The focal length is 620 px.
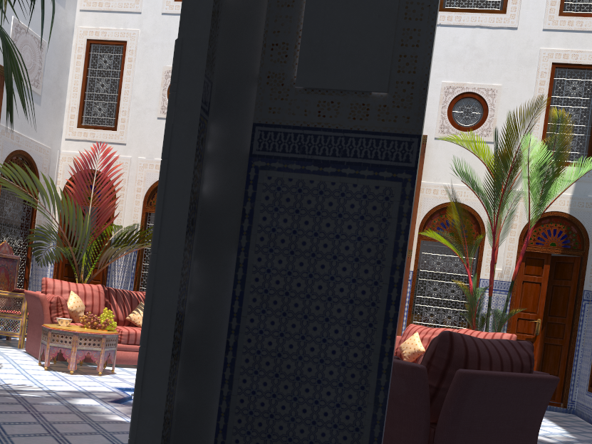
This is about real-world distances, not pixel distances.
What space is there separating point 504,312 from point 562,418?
1164mm

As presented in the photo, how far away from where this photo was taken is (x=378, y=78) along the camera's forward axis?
5.83 feet

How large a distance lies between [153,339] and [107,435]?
152cm

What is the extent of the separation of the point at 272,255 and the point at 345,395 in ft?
1.45

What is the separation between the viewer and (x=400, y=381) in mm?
2246

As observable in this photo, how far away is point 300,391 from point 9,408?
2.04 m

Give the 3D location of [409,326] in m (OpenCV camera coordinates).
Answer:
(1.00, 0.92, 5.40)

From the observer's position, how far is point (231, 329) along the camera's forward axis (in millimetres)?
1750

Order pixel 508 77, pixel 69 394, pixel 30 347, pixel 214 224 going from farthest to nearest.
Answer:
pixel 508 77
pixel 30 347
pixel 69 394
pixel 214 224

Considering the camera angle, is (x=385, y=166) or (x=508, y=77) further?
(x=508, y=77)

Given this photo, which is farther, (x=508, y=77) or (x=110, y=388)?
(x=508, y=77)

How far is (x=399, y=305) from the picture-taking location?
1.68m

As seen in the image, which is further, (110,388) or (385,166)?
(110,388)

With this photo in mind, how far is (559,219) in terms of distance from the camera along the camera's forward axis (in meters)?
6.09

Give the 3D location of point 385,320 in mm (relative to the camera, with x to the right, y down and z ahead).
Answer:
(244, 266, 1677)

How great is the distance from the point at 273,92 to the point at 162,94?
543cm

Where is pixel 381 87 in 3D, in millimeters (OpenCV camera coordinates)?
(231, -359, 1772)

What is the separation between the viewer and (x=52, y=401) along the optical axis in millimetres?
3350

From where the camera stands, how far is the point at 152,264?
152 cm

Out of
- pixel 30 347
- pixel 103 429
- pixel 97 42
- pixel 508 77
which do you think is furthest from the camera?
pixel 97 42

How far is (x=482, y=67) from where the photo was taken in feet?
21.1

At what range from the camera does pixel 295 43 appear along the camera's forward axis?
6.05 ft

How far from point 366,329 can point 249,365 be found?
13.6 inches
